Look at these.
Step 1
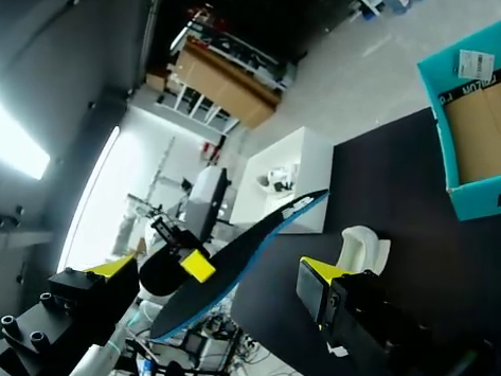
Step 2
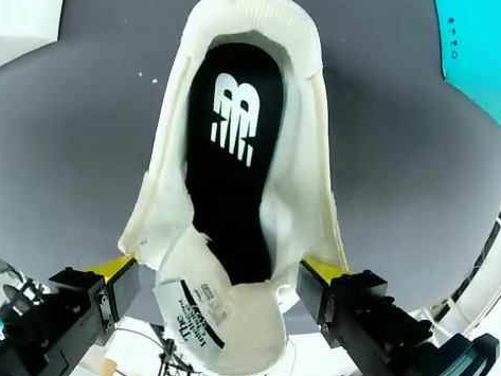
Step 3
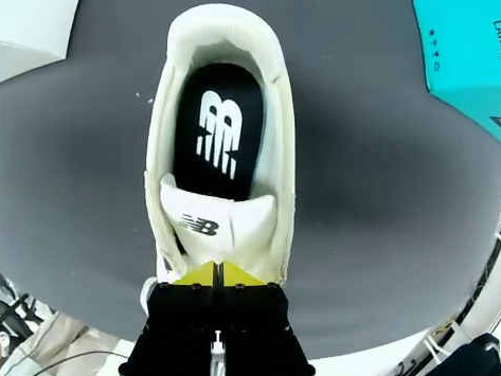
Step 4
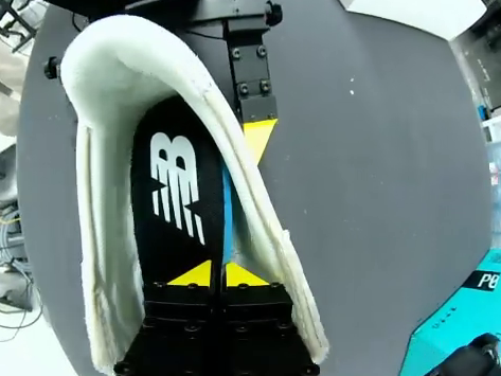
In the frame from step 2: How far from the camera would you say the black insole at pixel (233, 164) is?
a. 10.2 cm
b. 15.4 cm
b
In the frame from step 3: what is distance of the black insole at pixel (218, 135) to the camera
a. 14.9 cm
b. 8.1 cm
a
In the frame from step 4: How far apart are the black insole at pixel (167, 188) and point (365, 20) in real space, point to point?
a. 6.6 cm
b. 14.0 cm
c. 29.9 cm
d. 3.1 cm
c
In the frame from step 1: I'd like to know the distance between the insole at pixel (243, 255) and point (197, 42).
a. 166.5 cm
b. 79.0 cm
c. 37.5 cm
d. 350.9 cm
d
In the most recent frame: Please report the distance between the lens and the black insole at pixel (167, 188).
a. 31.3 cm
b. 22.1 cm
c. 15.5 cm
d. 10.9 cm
d
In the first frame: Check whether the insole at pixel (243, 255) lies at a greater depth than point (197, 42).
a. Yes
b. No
b
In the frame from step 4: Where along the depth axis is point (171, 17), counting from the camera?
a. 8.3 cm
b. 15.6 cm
a
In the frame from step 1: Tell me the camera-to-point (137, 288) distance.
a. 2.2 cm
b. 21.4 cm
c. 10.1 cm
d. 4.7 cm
c
